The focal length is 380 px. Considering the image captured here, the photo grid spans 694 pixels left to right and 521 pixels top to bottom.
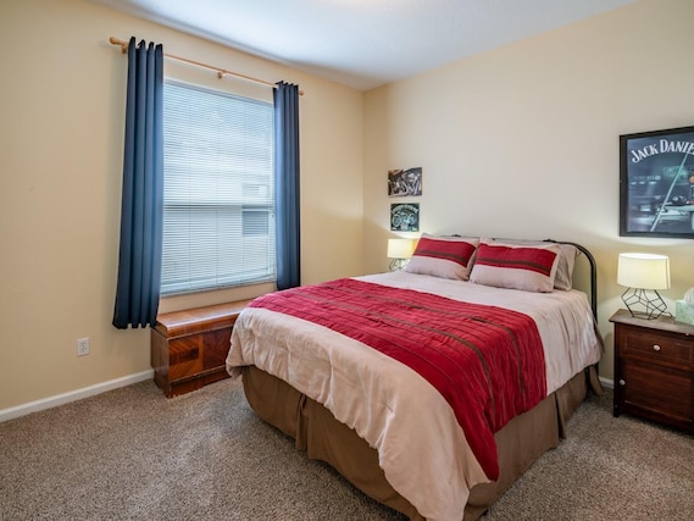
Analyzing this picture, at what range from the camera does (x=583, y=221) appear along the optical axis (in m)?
2.90

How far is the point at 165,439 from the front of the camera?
2283 millimetres

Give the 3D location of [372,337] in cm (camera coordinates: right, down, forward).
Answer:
(12, 36, 179)

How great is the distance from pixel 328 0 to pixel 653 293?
301 cm

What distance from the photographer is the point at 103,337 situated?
2.88 metres

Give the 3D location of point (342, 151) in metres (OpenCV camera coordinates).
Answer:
(-0.05, -1.24, 4.38)

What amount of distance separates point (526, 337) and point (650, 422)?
3.98ft

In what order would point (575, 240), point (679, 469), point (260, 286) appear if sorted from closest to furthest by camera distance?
point (679, 469), point (575, 240), point (260, 286)

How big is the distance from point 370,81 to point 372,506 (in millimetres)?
3955

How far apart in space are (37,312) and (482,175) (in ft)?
11.9

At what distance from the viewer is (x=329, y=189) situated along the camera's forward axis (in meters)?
4.28

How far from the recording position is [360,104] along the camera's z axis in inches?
179

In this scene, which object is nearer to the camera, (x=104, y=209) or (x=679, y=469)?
(x=679, y=469)

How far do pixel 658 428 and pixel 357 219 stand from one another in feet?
10.8

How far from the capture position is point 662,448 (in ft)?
6.83

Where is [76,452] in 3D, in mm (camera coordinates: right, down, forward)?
(-1502, 1064, 2169)

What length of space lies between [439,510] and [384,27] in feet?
10.4

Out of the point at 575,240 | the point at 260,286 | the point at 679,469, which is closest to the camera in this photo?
the point at 679,469

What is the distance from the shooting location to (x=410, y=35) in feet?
10.2

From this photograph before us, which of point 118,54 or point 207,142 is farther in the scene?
point 207,142

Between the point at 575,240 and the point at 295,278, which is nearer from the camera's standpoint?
the point at 575,240

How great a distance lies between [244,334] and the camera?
2.41 meters

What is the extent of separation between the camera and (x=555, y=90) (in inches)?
118
